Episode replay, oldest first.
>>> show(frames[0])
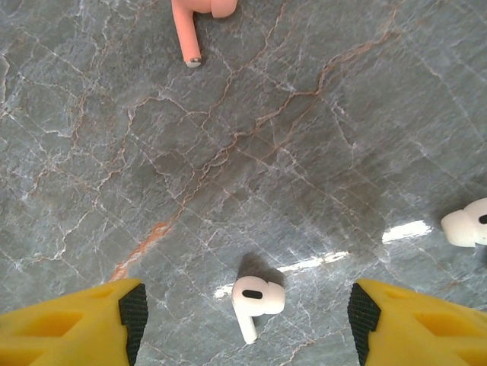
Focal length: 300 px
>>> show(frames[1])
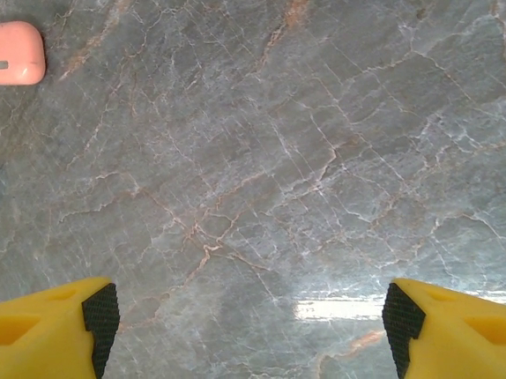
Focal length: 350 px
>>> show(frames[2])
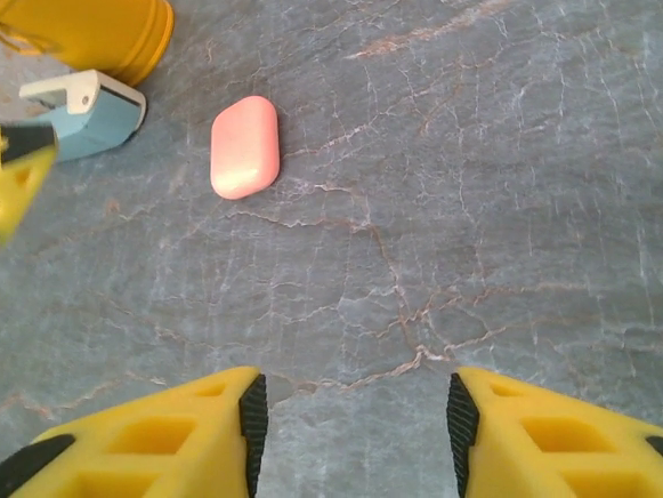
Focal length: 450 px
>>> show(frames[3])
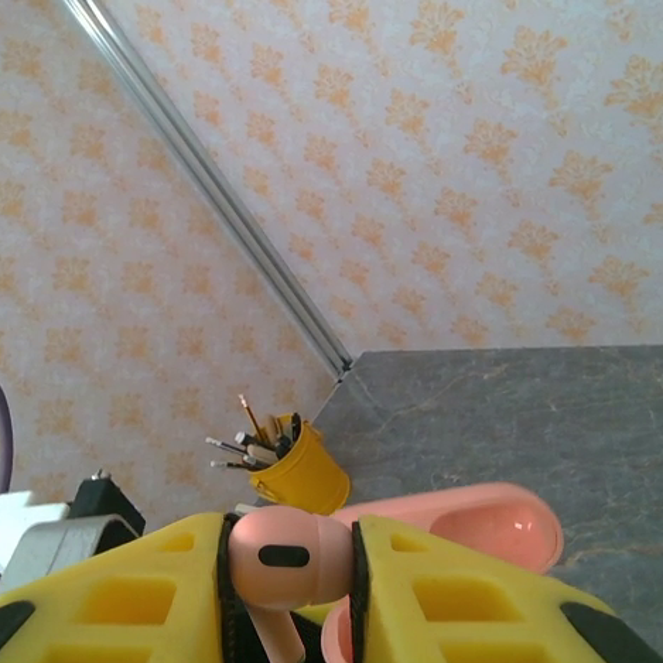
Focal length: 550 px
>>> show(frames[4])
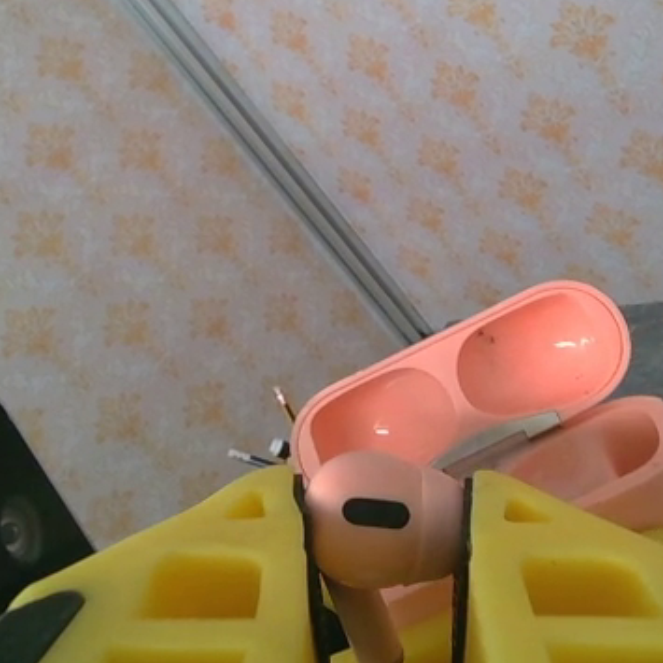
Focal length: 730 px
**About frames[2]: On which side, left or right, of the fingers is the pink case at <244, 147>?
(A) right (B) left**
B

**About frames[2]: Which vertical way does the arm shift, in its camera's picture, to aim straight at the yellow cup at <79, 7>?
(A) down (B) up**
B

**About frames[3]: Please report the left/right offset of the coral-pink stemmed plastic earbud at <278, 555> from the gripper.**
left: 0.003m

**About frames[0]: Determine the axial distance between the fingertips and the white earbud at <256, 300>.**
0.015m

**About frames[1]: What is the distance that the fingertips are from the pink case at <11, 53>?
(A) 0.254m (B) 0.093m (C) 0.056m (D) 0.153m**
A

